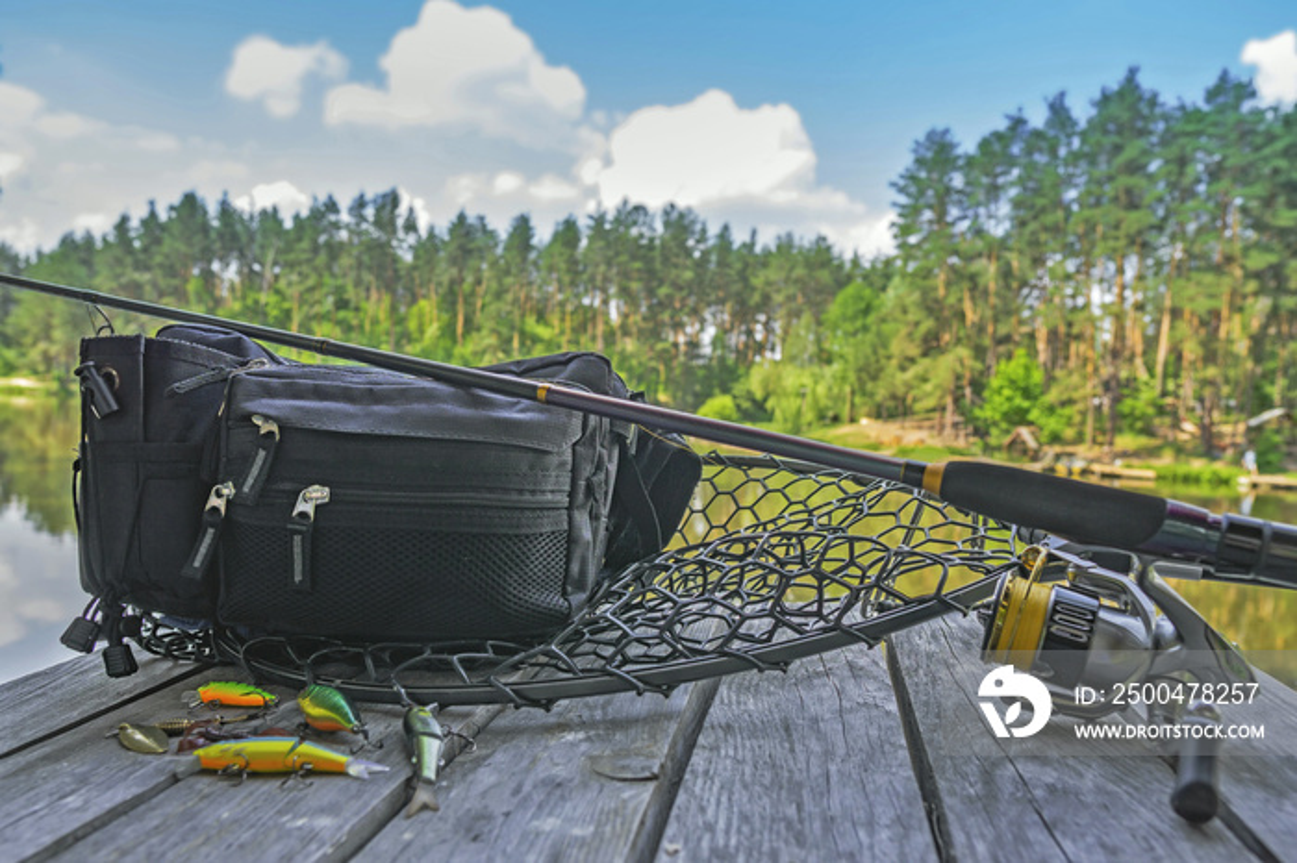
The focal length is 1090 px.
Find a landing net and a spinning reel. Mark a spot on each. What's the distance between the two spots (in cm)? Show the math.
Landing net: at (690, 595), depth ≈ 62.4 cm
Spinning reel: at (1120, 649), depth ≈ 50.4 cm
Gap across the image ≈ 19.5 cm
Depth gap = 62.4 - 50.4 = 12.0 cm
Distance = √(gap across the image² + depth gap²) = √(19.5² + 12.0²) = 22.9 cm
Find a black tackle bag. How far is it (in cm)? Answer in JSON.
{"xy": [354, 493], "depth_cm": 58.9}
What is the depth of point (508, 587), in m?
0.601
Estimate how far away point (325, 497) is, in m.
0.586
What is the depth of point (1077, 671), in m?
0.513
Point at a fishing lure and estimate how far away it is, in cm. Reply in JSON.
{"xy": [282, 758], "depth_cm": 47.6}
